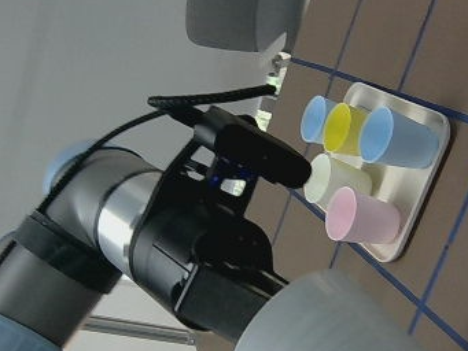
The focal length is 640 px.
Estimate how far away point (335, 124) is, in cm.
96.6
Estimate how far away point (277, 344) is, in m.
0.27
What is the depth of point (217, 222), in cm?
35.4
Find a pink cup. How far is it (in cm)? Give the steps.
Pixel: (357, 217)
Edge pixels: (327, 212), (400, 219)
Span in pixels = sqrt((400 - 327)**2 + (219 - 212)**2) = 73 px
True span ~ 10.0 cm
Depth = focal length * true span / span in pixels = 640 * 10.0 / 73 = 87.7 cm
